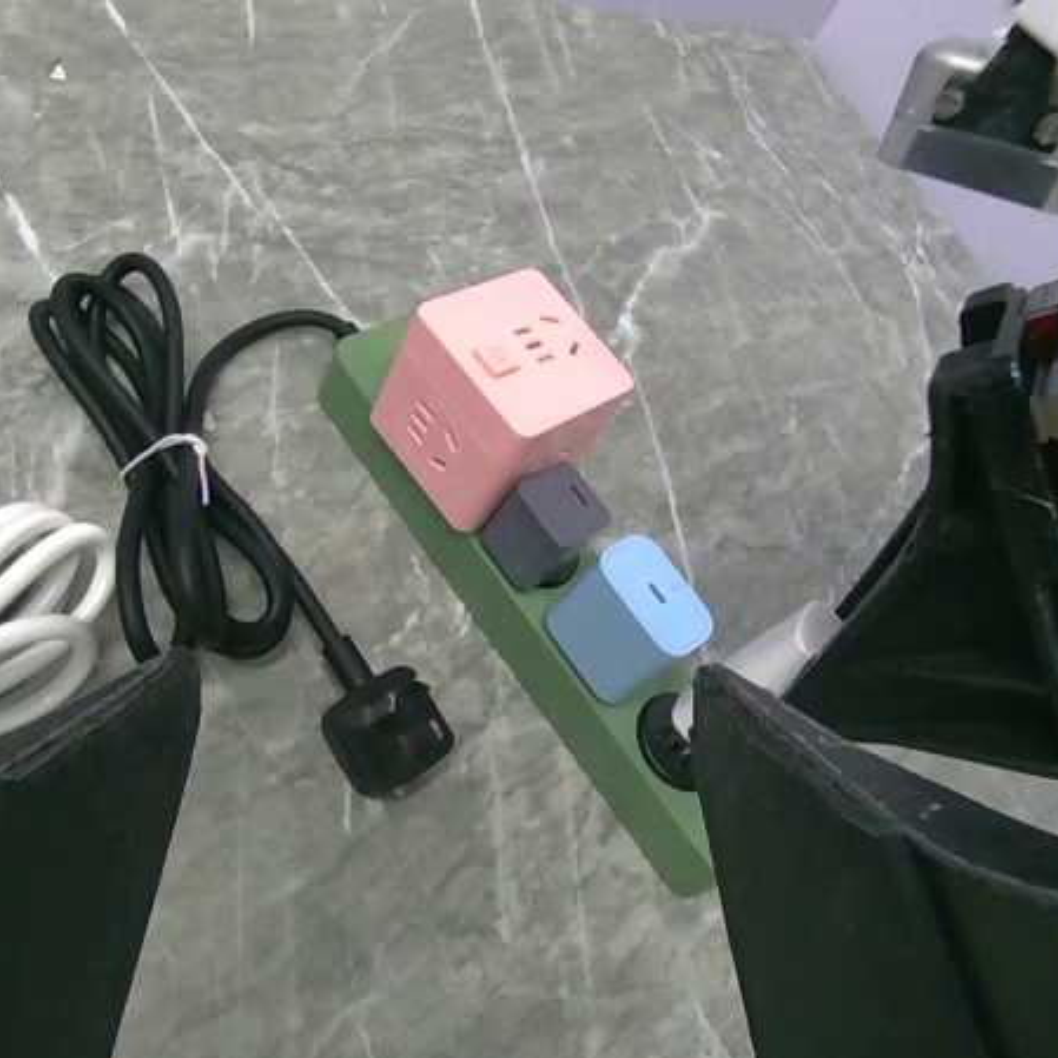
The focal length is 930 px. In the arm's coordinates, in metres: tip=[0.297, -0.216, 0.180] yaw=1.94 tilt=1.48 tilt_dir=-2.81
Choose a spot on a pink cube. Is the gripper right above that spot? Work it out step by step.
Pink cube: at (500, 389)
Spot straight below the gripper: (251, 909)
Offset right in the picture ~ 0.040 m
Offset up in the picture ~ 0.144 m
Picture right, in the arm's axes = (cos(yaw), sin(yaw)) = (cos(1.94), sin(1.94)) = (-0.361, 0.933)
Picture up, in the arm's axes = (-sin(yaw), cos(yaw)) = (-0.933, -0.361)
Move = offset right * picture right + offset up * picture up = 0.040 * (-0.361, 0.933) + 0.144 * (-0.933, -0.361) = (-0.149, -0.015) m
Target = tip + move = (0.297, -0.216) + (-0.149, -0.015) = (0.148, -0.231) m
Length of the move = sqrt((-0.149)**2 + (-0.015)**2) = 0.150 m
Lined up (within 0.02 m)? 0.150 >= 0.02, so no
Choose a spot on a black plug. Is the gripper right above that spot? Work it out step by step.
Black plug: at (385, 731)
Spot straight below the gripper: (251, 909)
Offset right in the picture ~ 0.031 m
Offset up in the picture ~ 0.055 m
Picture right, in the arm's axes = (cos(yaw), sin(yaw)) = (cos(1.94), sin(1.94)) = (-0.361, 0.933)
Picture up, in the arm's axes = (-sin(yaw), cos(yaw)) = (-0.933, -0.361)
Move = offset right * picture right + offset up * picture up = 0.031 * (-0.361, 0.933) + 0.055 * (-0.933, -0.361) = (-0.063, 0.009) m
Target = tip + move = (0.297, -0.216) + (-0.063, 0.009) = (0.234, -0.207) m
Length of the move = sqrt((-0.063)**2 + 0.009**2) = 0.064 m
Lined up (within 0.02 m)? 0.064 >= 0.02, so no
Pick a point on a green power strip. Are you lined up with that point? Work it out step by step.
Green power strip: at (663, 818)
Spot straight below the gripper: (251, 909)
Offset right in the picture ~ 0.132 m
Offset up in the picture ~ 0.040 m
Picture right, in the arm's axes = (cos(yaw), sin(yaw)) = (cos(1.94), sin(1.94)) = (-0.361, 0.933)
Picture up, in the arm's axes = (-sin(yaw), cos(yaw)) = (-0.933, -0.361)
Move = offset right * picture right + offset up * picture up = 0.132 * (-0.361, 0.933) + 0.040 * (-0.933, -0.361) = (-0.085, 0.109) m
Target = tip + move = (0.297, -0.216) + (-0.085, 0.109) = (0.212, -0.107) m
Length of the move = sqrt((-0.085)**2 + 0.109**2) = 0.138 m
Lined up (within 0.02 m)? 0.138 >= 0.02, so no
